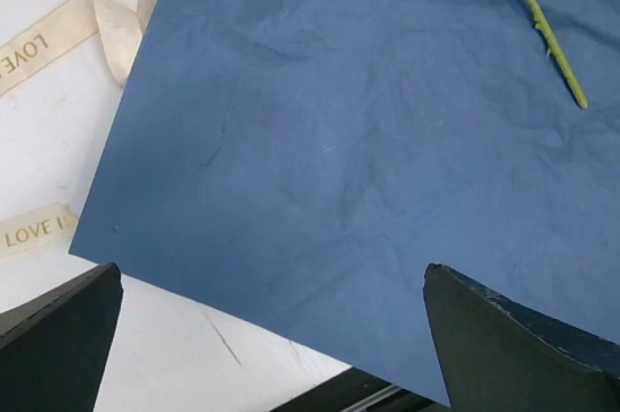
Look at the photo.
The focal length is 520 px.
(1) Can you confirm the cream ribbon lies to the right of the end effector? Return a boolean.
Solution: false
(2) Distance from the jaw tips to the cream ribbon along the approach axis?
Solution: roughly 9.0 in
